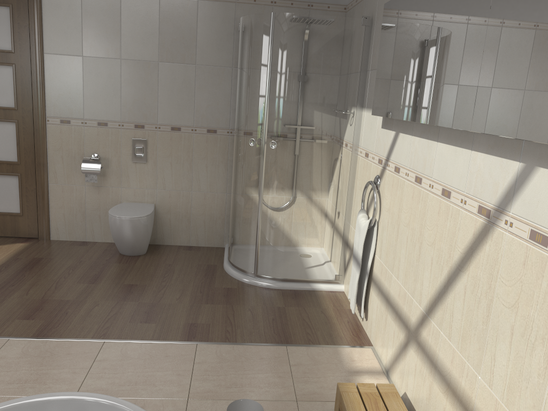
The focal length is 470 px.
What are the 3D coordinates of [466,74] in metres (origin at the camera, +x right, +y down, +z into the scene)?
(0.66, -0.44, 1.61)

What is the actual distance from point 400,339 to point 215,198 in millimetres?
2300

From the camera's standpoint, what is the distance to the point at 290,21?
309cm

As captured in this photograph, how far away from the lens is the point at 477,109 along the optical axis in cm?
153

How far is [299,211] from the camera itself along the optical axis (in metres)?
3.37

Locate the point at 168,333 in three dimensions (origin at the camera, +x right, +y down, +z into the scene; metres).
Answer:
(-0.60, 0.74, 2.72)

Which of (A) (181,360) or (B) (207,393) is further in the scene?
(A) (181,360)

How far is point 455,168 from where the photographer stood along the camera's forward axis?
1.84 metres

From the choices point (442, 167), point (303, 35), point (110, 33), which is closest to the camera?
point (442, 167)

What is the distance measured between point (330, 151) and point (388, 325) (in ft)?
4.24

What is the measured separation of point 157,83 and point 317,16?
59.9 inches

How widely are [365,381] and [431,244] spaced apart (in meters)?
0.84

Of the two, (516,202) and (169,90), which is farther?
(169,90)

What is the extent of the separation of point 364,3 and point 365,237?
65.6 inches

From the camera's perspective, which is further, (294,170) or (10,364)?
(294,170)

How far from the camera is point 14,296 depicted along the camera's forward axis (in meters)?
3.05

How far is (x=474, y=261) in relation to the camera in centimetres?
166

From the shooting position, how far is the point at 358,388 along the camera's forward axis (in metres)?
2.10

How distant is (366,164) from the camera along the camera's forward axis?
10.1 feet

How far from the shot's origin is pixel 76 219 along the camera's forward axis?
4.14m

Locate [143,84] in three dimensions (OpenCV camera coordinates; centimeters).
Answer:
(-108, -100, 392)

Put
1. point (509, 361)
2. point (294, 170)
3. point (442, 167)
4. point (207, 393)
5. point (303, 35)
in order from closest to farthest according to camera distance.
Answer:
point (509, 361)
point (442, 167)
point (207, 393)
point (303, 35)
point (294, 170)

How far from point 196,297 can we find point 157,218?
3.97ft
